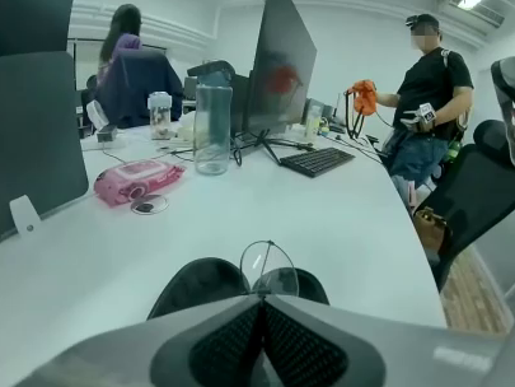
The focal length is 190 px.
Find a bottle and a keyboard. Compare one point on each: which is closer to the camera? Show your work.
Bottle: at (212, 120), depth ≈ 39.0 cm
Keyboard: at (314, 163), depth ≈ 58.9 cm
Comparison: 39.0 < 58.9
Answer: bottle
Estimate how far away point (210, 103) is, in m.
0.373
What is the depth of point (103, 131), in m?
0.502
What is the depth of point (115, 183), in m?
0.292
